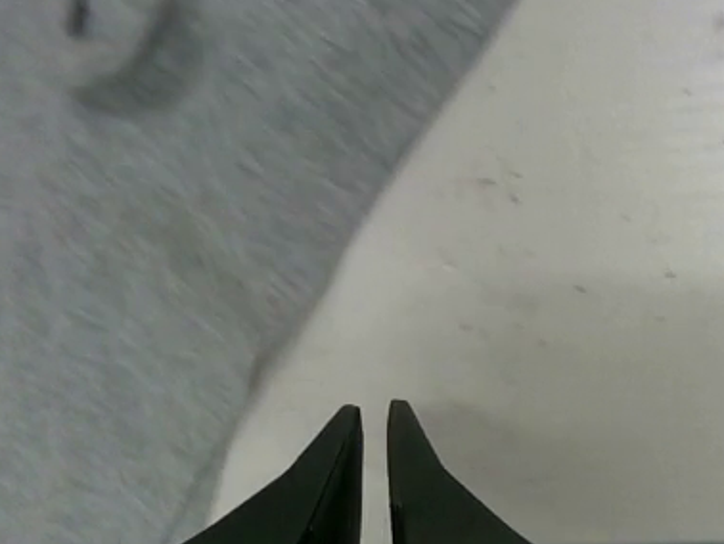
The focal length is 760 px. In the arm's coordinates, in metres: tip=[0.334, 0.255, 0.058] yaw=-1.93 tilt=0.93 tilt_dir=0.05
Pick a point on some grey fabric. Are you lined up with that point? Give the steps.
Grey fabric: at (169, 66)
Going straight down, the gripper lands at: (454, 395)
Error right in the picture: about -0.084 m
Error up in the picture: about 0.090 m
Picture right, in the arm's axes = (cos(yaw), sin(yaw)) = (cos(-1.93), sin(-1.93)) = (-0.352, -0.936)
Picture up, in the arm's axes = (-sin(yaw), cos(yaw)) = (0.936, -0.352)
Move = error right * picture right + error up * picture up = -0.084 * (-0.352, -0.936) + 0.090 * (0.936, -0.352) = (0.114, 0.047) m
Goal = tip + move = (0.334, 0.255) + (0.114, 0.047) = (0.448, 0.302) m
Distance to move = sqrt(0.114^2 + 0.047^2) = 0.123 m
Lined up (within 0.02 m)? 0.123 >= 0.02, so no
